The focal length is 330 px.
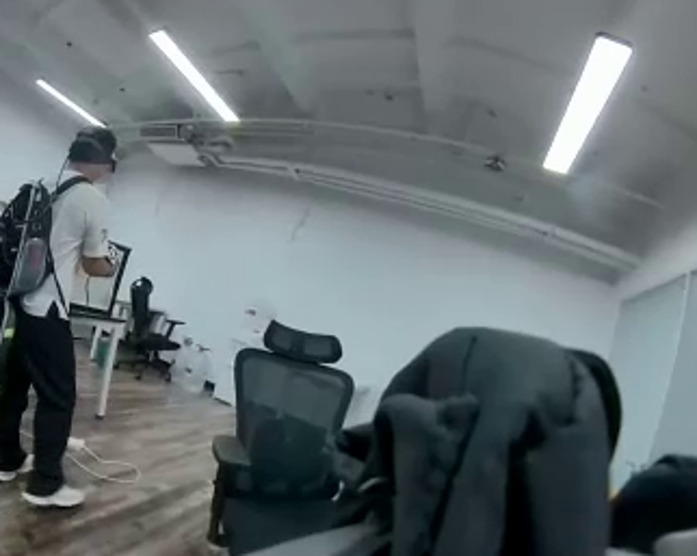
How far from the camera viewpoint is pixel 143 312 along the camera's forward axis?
349.6 centimetres

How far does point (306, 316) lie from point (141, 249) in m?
2.967

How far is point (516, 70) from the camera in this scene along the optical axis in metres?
2.535

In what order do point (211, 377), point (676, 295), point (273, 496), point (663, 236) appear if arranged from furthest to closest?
1. point (211, 377)
2. point (663, 236)
3. point (676, 295)
4. point (273, 496)

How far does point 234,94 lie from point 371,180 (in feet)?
7.325

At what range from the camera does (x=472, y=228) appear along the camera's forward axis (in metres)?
3.645

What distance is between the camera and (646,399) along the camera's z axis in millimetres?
1663

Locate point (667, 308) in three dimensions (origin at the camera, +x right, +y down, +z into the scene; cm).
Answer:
(243.8, 10.0, 179.7)

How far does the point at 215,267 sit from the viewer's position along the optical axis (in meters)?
4.334

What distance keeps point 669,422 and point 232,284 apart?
4.579 meters

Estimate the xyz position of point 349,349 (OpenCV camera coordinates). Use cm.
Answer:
(-0.2, 77.4, 354.9)

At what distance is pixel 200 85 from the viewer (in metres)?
2.912

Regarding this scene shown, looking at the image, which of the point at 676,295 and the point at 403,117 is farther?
the point at 403,117

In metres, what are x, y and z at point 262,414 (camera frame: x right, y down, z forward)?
(-0.349, 0.513, 1.208)

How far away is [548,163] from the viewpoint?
2.213 meters

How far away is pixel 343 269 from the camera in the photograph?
3.871 meters

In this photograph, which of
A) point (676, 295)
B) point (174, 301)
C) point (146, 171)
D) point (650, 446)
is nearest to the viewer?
point (650, 446)

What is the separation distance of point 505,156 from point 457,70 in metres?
1.061

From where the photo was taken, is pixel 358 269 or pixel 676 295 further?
pixel 358 269

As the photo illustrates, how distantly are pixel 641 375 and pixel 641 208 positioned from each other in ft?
6.292

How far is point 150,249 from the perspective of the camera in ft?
15.644

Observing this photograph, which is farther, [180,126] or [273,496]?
[180,126]

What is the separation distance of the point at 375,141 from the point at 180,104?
2777 millimetres
